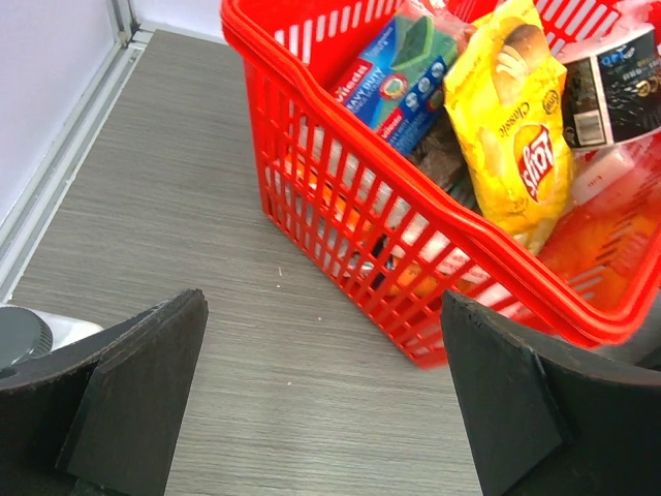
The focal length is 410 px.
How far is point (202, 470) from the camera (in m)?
0.334
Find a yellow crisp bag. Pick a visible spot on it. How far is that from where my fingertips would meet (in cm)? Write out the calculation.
Where the fingertips would meet: at (322, 300), depth ≈ 14.9 cm
Yellow crisp bag: at (506, 83), depth ≈ 38.3 cm
Forward = object depth − fingertip depth = 38.3 − 14.9 = 23.4 cm
Right of the fingertips ≈ 17.0 cm
Down from the fingertips ≈ -17.7 cm
Total distance = √(forward² + right² + down²) = √(23.4² + 17.0² + (-17.7)²) = 33.9 cm
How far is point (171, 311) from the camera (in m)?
0.117
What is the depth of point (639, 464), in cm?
5.9
